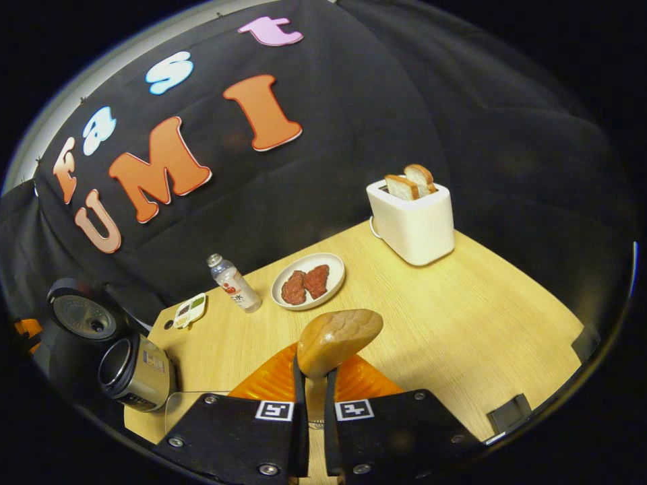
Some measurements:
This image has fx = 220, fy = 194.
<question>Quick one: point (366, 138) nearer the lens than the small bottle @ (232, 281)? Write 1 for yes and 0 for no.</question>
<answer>0</answer>
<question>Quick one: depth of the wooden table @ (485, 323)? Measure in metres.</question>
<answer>0.248 meters</answer>
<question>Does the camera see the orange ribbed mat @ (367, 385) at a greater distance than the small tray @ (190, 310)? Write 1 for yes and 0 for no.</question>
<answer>0</answer>
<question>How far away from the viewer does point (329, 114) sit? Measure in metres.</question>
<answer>0.562 meters</answer>
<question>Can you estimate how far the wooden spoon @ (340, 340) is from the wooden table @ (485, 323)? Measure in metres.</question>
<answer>0.316 meters</answer>
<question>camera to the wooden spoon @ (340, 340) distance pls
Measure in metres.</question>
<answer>0.084 meters</answer>
